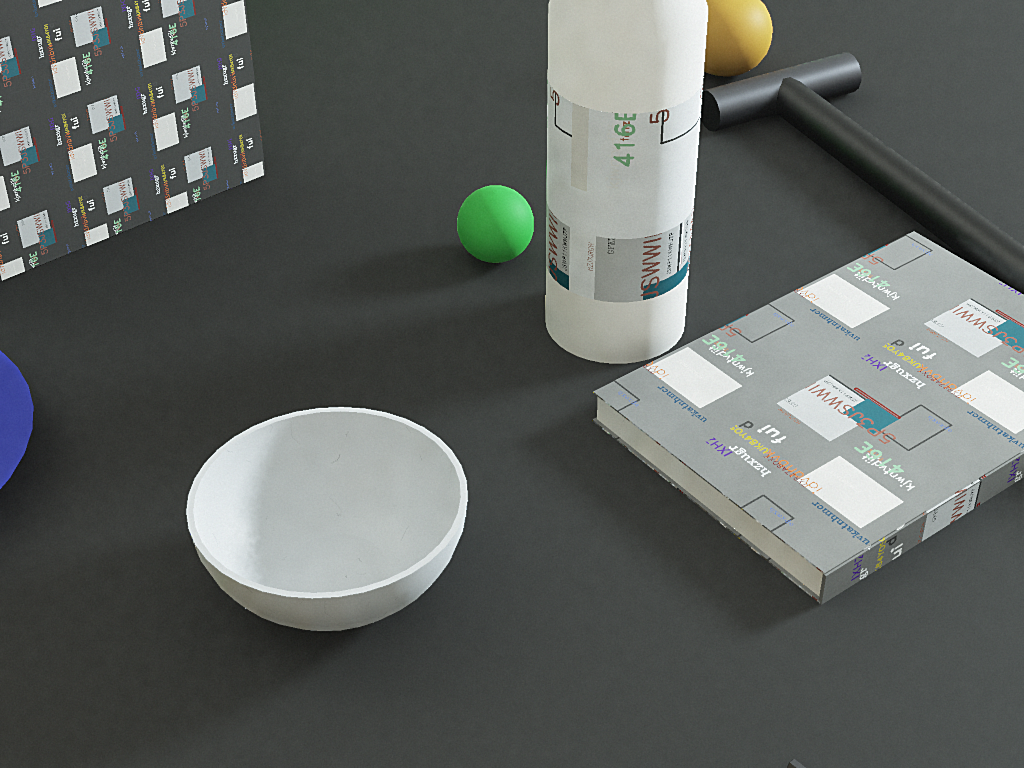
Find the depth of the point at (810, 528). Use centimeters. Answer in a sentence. The scene depth at the point at (810, 528) is 74.6 centimeters.
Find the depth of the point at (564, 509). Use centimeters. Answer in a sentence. The scene depth at the point at (564, 509) is 78.5 centimeters.
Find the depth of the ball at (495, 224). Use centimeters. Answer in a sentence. The scene depth at the ball at (495, 224) is 91.5 centimeters.
